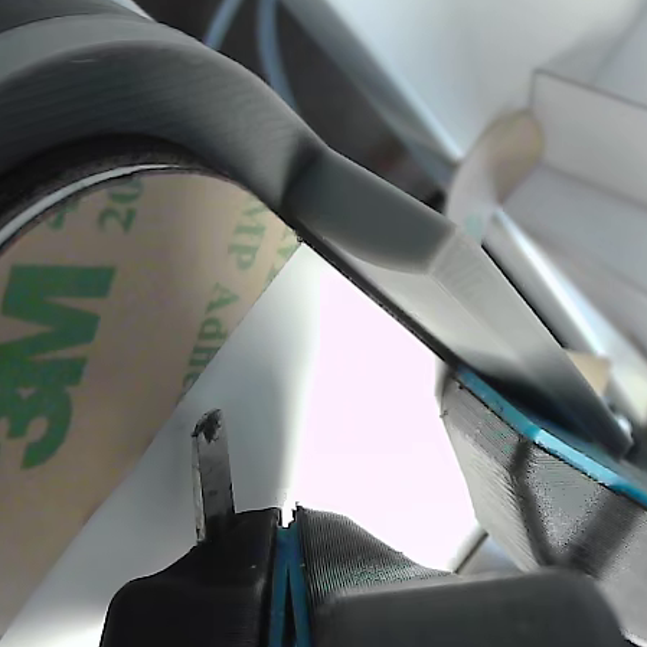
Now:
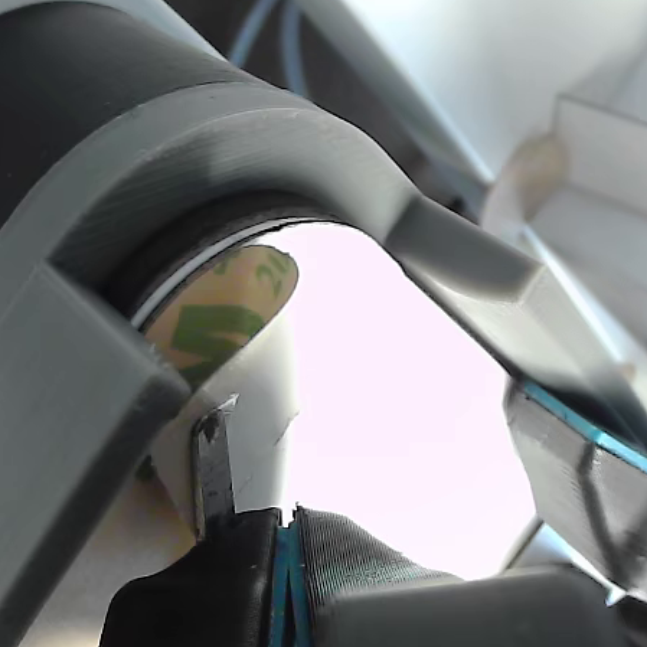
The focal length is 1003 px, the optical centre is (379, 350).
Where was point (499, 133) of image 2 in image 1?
[469, 108]
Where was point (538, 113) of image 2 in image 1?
[513, 88]
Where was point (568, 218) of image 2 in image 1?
[544, 201]
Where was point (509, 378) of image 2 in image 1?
[442, 363]
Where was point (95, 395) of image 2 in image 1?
out of view
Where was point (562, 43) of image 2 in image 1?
[540, 15]
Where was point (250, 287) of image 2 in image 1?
[95, 246]
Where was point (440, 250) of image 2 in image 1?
[342, 209]
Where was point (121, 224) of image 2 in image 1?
out of view
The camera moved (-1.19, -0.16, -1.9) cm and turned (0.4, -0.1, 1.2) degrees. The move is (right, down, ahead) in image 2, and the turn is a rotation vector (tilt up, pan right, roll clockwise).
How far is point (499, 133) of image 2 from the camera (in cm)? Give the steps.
In image 1: (469, 108)
Lens distortion: too large to triangulate
Estimated depth ≈ 29.7 cm
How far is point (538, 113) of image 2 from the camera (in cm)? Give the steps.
In image 1: (513, 88)
Lens distortion: too large to triangulate
Estimated depth ≈ 30.5 cm
